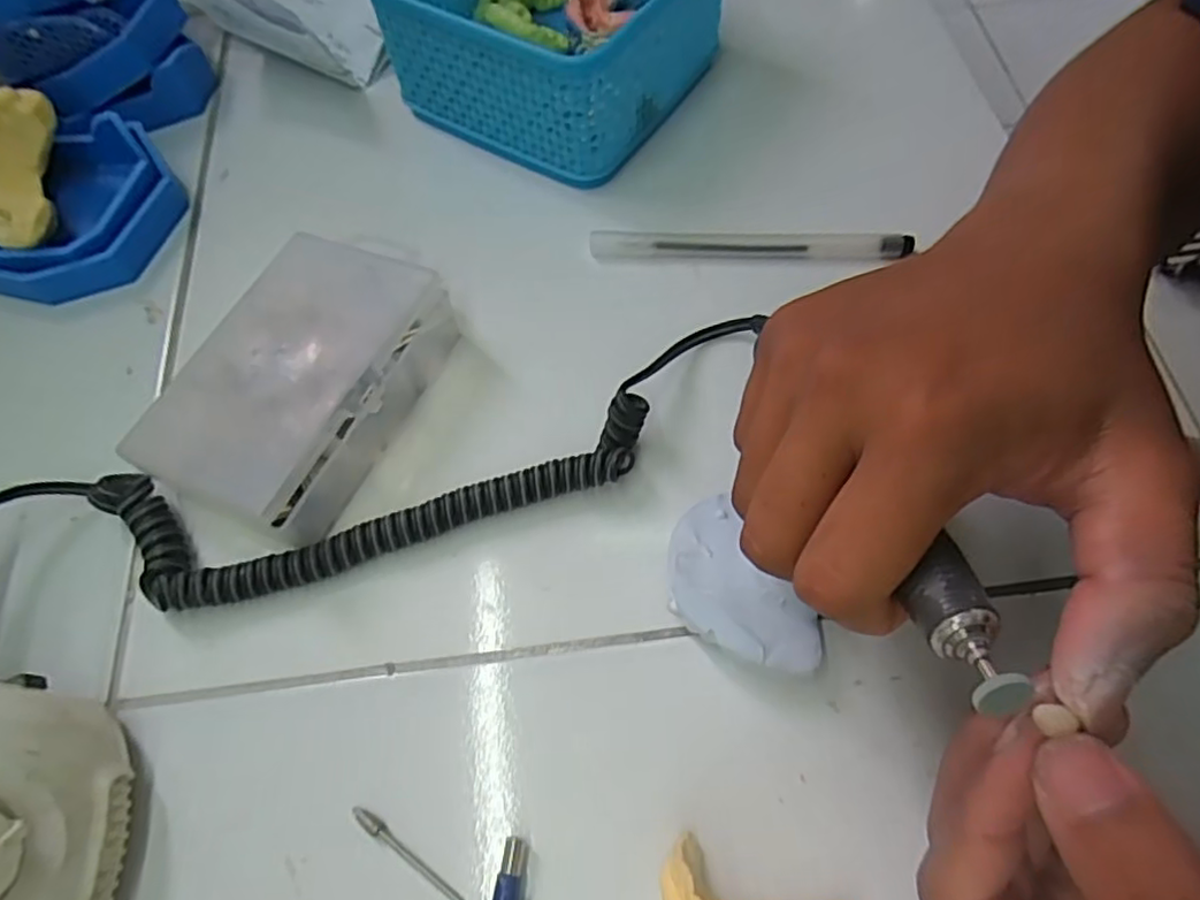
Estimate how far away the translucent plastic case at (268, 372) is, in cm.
26.8
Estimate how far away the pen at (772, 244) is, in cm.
31.2
